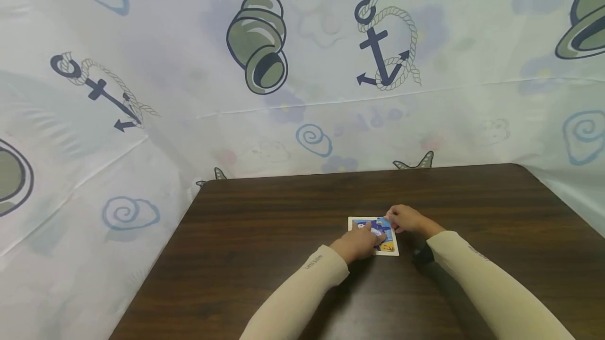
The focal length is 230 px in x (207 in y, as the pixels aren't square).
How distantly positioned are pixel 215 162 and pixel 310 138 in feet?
1.094

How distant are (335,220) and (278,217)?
154mm

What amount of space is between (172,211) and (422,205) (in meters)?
0.688

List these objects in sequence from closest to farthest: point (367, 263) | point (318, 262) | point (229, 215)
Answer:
point (318, 262) → point (367, 263) → point (229, 215)

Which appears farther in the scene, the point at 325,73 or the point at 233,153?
the point at 233,153

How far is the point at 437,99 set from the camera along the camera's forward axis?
572mm

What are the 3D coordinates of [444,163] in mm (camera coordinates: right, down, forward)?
(425, -24, 714)

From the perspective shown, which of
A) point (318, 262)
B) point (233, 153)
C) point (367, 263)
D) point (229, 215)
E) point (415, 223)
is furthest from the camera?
point (233, 153)

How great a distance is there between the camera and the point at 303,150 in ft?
2.287

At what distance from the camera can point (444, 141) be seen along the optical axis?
655 millimetres

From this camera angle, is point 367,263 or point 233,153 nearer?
point 367,263

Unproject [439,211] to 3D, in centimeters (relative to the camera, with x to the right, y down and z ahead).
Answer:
(33.1, 11.6, 58.0)

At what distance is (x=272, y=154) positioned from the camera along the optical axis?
718 mm

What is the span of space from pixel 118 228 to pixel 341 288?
50.8 centimetres

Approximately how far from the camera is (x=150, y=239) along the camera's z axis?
574mm

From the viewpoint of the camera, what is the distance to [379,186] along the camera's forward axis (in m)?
0.692

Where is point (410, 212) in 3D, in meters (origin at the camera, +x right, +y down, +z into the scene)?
(0.214, 0.100, 0.484)

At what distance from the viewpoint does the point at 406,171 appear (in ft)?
2.445

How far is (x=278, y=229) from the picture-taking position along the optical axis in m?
0.582

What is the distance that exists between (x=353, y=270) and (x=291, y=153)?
0.399 metres

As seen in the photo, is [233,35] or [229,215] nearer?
[233,35]

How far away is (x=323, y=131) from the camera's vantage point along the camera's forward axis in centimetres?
64.1

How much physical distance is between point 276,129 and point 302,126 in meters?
0.075
